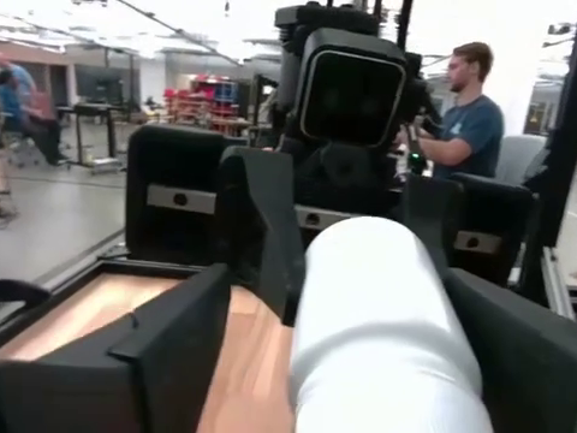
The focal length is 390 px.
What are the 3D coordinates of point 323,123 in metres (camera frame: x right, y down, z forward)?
(0.018, -0.046, 0.192)

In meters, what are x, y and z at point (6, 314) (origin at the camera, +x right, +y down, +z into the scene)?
(-0.369, 0.128, 0.521)

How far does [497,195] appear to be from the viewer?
183mm

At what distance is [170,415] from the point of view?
0.07 m

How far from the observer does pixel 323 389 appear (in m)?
0.07

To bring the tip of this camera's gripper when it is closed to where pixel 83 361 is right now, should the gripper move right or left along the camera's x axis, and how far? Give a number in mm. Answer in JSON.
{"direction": "left", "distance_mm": 45}

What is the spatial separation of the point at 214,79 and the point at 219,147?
521.5 cm

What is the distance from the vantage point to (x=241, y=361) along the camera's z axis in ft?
1.54

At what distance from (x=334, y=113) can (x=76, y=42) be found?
20.790ft

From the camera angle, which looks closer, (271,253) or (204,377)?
(204,377)

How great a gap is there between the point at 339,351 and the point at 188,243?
0.432 feet

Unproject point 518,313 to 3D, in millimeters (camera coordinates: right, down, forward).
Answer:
(46, 19, 75)

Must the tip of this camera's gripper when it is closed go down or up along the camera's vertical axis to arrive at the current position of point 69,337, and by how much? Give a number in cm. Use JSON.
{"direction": "down", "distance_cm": 13.2}

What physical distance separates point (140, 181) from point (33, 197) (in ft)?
17.42

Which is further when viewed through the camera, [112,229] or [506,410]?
[112,229]

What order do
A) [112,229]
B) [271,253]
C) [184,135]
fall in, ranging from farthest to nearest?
1. [112,229]
2. [184,135]
3. [271,253]

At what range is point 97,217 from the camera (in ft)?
13.67

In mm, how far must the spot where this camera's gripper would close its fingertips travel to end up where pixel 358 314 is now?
32

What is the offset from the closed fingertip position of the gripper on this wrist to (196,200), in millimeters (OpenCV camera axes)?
(-57, -27, 71)

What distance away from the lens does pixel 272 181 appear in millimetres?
159

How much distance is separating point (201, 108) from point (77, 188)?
1951 mm

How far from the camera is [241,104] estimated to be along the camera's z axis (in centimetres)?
486.9

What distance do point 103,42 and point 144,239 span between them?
6.13 m

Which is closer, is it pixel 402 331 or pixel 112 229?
pixel 402 331

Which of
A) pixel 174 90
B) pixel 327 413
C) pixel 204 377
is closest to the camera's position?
pixel 327 413

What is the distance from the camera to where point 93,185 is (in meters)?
5.26

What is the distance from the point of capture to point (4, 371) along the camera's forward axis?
3.6 centimetres
